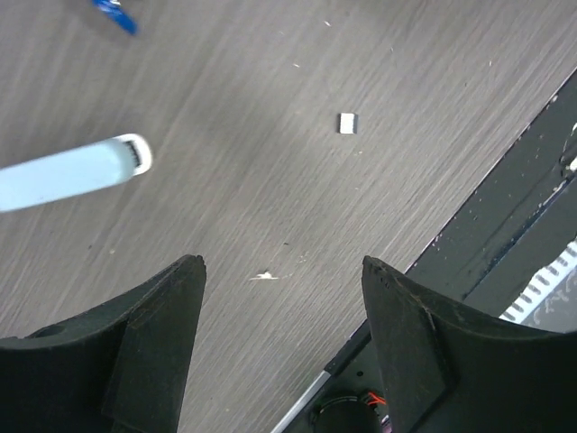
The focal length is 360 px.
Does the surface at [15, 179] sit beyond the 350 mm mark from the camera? Nope.
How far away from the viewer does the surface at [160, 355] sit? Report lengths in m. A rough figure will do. 0.10 m.
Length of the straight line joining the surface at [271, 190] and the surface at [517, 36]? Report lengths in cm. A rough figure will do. 21 cm.
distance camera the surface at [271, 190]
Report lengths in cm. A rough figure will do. 28 cm.
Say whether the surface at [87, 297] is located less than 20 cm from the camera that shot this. Nope.
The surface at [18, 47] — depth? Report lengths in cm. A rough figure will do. 24 cm.
